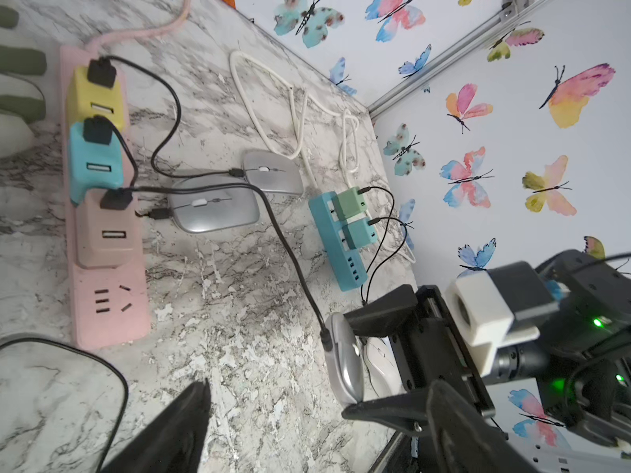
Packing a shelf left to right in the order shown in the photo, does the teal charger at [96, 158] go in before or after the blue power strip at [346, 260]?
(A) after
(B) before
B

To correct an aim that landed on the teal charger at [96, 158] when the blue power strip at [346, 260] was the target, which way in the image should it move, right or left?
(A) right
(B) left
A

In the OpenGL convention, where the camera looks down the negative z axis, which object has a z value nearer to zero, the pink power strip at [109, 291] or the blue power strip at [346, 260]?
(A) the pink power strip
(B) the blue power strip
A

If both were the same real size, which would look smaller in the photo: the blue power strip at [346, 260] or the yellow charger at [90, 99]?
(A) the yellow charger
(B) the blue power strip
B

